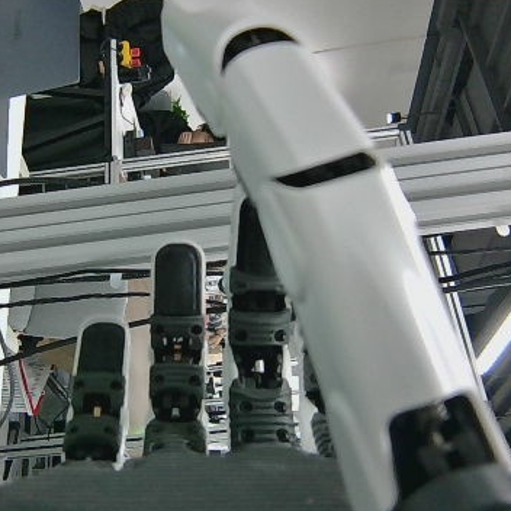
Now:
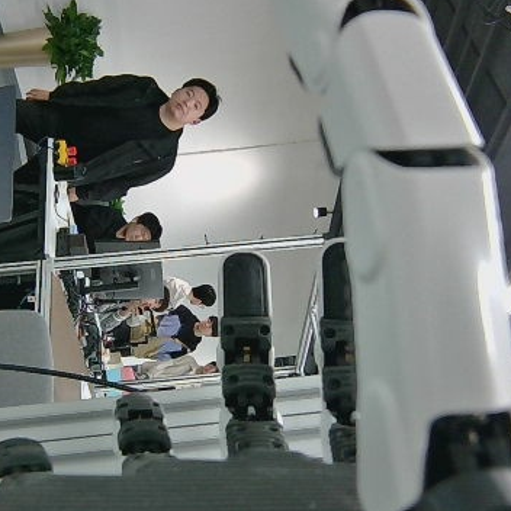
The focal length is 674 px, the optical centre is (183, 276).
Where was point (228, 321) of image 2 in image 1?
moved
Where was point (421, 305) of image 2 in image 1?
moved
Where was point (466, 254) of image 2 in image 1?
moved
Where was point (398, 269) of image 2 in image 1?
moved
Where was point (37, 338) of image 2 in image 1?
hidden
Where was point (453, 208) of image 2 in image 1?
moved
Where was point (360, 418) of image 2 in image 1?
on the gripper
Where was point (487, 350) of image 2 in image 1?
on the gripper
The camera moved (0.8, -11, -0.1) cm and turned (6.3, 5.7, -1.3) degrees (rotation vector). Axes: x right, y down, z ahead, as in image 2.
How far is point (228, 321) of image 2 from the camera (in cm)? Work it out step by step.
Same point in image 1: it moved, so can't triangulate
Estimated depth ≈ 21.3 cm
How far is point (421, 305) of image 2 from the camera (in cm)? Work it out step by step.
Same point in image 1: it moved, so can't triangulate
Estimated depth ≈ 7.5 cm
